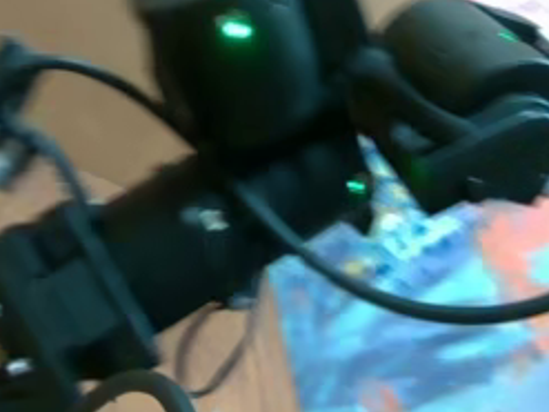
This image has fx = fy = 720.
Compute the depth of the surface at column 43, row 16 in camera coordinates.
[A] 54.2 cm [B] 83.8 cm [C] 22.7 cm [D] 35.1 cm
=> B
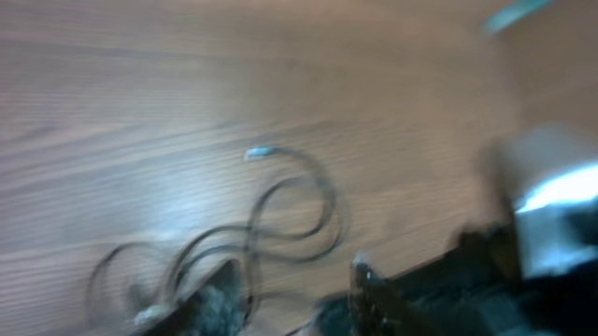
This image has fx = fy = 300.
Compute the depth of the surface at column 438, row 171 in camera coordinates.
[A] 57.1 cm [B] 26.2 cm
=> A
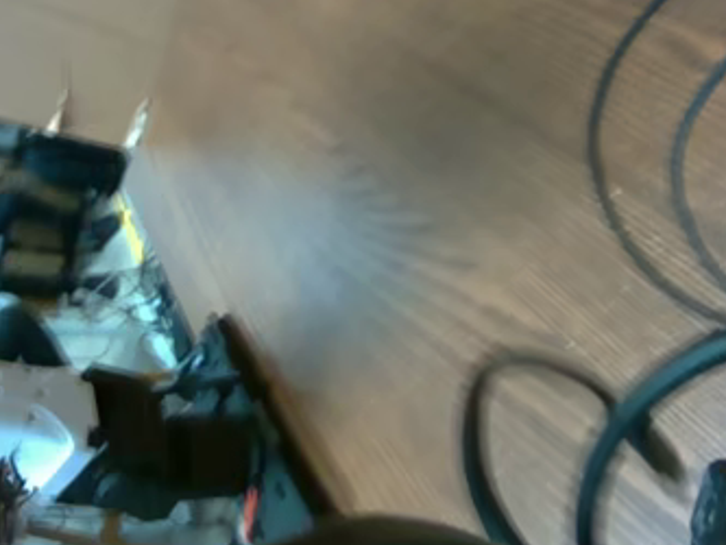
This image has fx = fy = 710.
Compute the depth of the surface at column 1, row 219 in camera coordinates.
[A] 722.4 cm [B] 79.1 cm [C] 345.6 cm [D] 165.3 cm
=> C
